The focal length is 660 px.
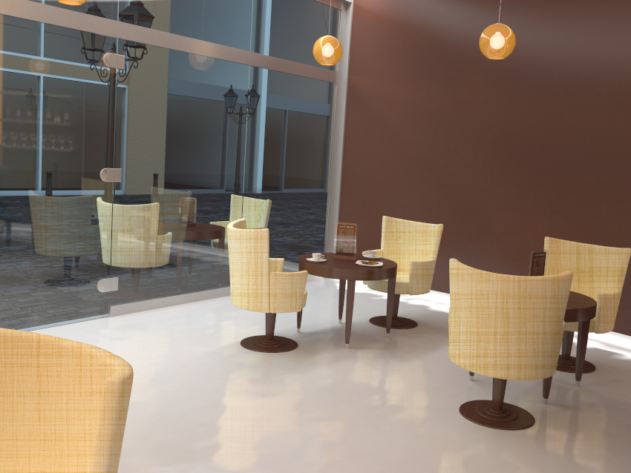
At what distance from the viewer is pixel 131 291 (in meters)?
6.24

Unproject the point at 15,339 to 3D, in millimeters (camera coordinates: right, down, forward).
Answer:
(-932, 322, 2079)

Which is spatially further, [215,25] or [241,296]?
[215,25]

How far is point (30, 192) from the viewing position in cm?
534

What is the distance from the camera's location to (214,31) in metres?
6.61

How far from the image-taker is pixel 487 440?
12.7ft

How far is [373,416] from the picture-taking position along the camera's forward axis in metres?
4.13

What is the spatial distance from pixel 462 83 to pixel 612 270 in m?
2.87

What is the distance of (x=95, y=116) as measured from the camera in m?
5.70

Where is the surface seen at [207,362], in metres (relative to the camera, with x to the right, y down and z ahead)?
(-0.81, 0.94, 4.98)

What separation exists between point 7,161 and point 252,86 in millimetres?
2786

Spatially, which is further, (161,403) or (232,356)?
(232,356)

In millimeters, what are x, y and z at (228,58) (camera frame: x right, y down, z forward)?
(-899, -1834, 6781)

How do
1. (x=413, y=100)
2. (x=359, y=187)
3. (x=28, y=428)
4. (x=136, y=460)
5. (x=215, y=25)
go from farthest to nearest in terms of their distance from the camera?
1. (x=359, y=187)
2. (x=413, y=100)
3. (x=215, y=25)
4. (x=136, y=460)
5. (x=28, y=428)

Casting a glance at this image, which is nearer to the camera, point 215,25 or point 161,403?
point 161,403

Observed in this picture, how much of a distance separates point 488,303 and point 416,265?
2231 mm

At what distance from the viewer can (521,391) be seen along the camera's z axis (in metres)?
4.74

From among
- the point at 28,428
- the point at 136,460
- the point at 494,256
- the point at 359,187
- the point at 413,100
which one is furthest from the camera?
the point at 359,187

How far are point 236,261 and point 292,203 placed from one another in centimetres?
277

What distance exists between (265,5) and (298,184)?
208 centimetres

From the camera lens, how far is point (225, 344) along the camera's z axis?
17.9ft

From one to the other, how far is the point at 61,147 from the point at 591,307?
431 cm

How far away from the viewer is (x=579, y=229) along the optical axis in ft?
21.2
